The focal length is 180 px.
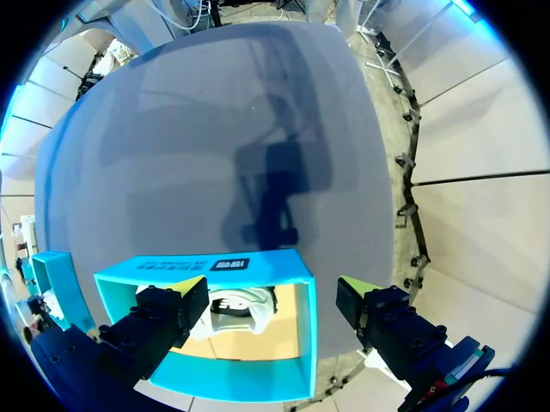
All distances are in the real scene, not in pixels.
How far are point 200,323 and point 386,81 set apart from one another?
2.041 m

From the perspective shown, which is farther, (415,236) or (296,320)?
(415,236)

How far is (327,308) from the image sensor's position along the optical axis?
34.6 cm

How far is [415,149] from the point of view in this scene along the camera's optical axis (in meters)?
1.159

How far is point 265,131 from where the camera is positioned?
0.332 metres

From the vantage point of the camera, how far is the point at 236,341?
33.5 centimetres

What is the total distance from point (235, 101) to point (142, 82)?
320 millimetres

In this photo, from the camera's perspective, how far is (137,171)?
0.322 m

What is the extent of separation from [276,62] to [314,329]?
1.738ft

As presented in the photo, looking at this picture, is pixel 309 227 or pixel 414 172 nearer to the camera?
pixel 309 227

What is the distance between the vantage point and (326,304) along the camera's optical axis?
1.132 feet

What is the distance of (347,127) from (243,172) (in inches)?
9.45

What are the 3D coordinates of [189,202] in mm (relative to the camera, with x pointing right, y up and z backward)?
(-165, 14, -329)

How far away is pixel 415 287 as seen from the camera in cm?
114.2

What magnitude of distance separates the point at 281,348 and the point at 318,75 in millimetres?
650

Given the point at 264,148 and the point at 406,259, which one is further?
the point at 406,259

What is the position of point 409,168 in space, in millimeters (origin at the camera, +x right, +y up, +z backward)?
(1069, 325, -1113)

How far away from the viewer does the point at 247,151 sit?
1.088 ft

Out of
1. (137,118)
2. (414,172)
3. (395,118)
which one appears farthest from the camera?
(395,118)

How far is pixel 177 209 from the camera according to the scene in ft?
1.078

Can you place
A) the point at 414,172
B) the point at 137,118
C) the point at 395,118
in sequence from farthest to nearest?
the point at 395,118 > the point at 414,172 > the point at 137,118

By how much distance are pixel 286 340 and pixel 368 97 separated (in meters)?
0.611

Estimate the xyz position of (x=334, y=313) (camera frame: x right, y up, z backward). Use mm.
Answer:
(138, -235, -347)
